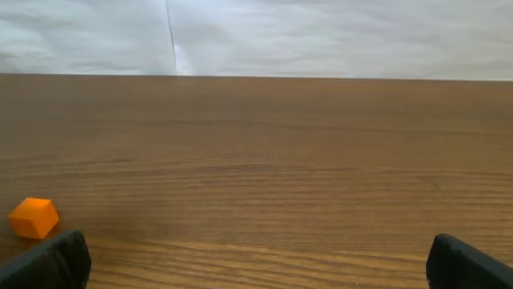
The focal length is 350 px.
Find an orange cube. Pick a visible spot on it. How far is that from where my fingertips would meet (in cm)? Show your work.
Where the fingertips would meet: at (260, 247), depth ~ 9.8 cm
Orange cube: at (33, 216), depth ~ 31.6 cm
Ahead = object depth - fingertip depth = 31.6 - 9.8 = 21.8 cm
Right of the fingertips ~ -20.5 cm
Down from the fingertips ~ 3.7 cm
Total distance = sqrt(ahead**2 + right**2 + down**2) = sqrt(21.8**2 + (-20.5)**2 + 3.7**2) = 30.2 cm
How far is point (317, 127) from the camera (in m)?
0.48
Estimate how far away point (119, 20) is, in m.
0.60
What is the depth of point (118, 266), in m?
0.30
